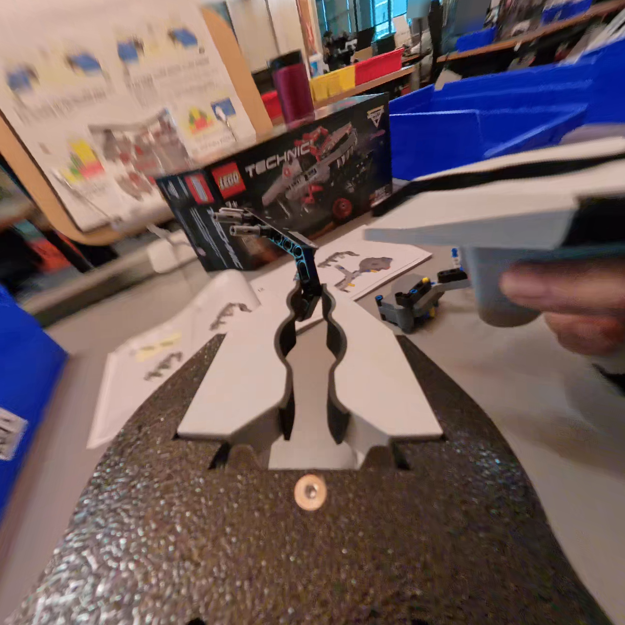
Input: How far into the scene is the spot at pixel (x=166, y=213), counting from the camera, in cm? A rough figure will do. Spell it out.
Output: Thirty-eight centimetres
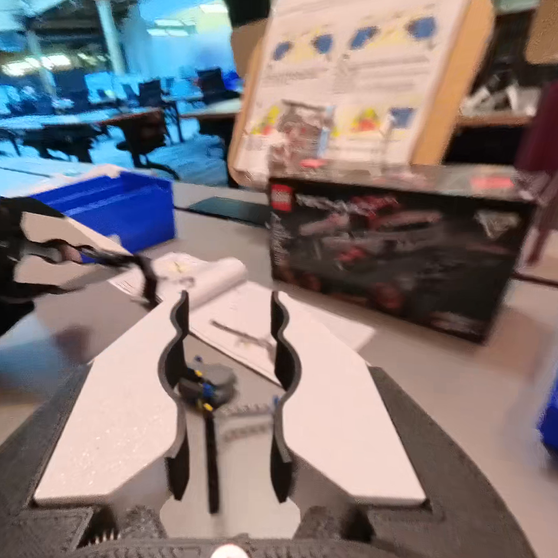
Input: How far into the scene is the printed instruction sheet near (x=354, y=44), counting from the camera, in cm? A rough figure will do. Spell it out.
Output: Fifty-three centimetres
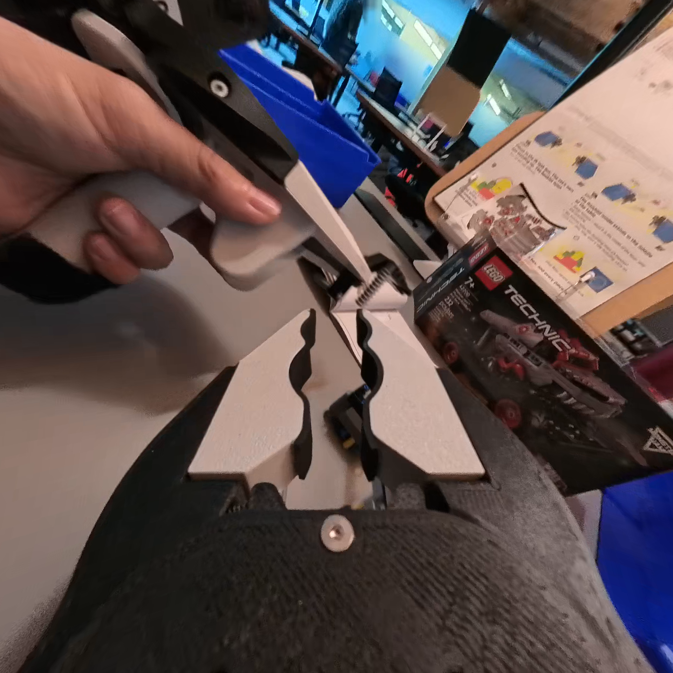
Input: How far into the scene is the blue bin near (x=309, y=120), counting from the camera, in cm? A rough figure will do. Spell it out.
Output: Thirty-six centimetres
